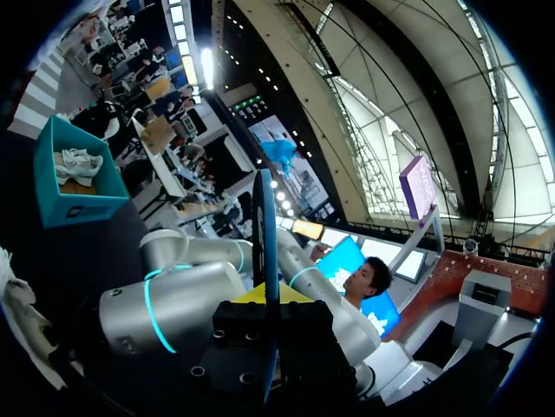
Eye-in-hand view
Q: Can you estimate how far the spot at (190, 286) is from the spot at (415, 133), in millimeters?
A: 5609 millimeters
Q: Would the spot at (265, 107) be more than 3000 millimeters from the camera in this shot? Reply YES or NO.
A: YES
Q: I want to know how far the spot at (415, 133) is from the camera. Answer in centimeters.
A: 354.8 centimeters
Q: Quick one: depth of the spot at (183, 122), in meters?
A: 4.214 meters
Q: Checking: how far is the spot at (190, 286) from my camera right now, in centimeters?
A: 17.2 centimeters
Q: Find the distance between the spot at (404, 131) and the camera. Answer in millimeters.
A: 3886 millimeters
